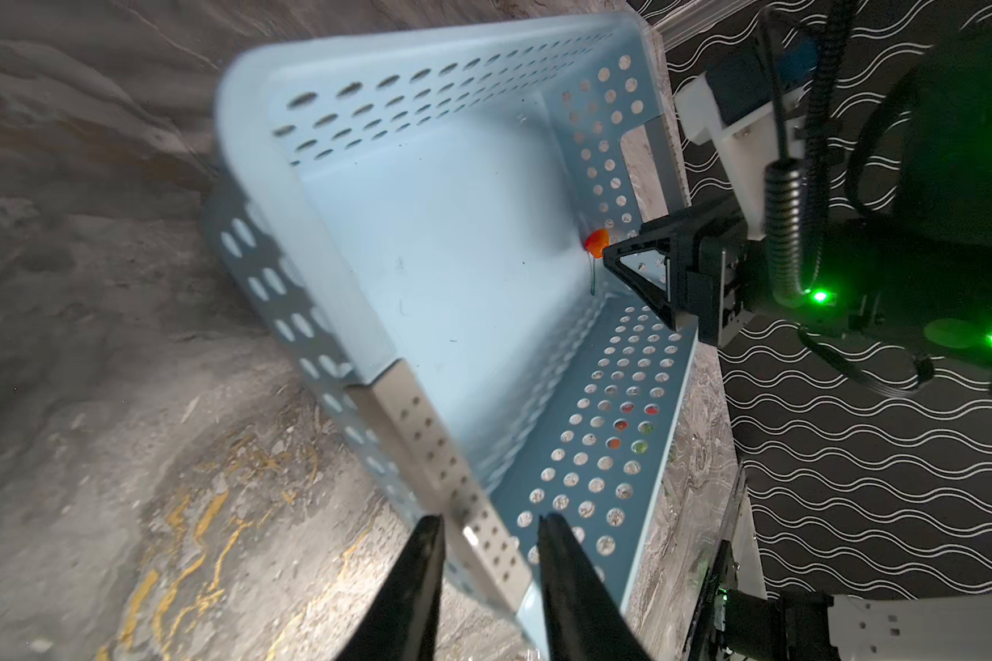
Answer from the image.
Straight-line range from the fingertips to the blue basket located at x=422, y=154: 17.9 centimeters.
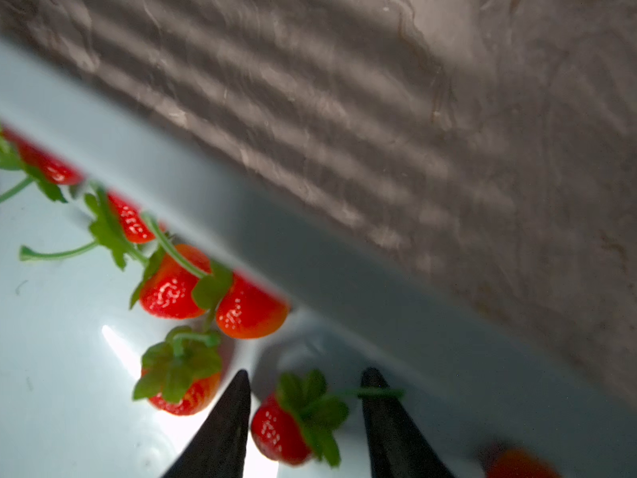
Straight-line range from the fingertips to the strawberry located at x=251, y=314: 3.5 centimeters.
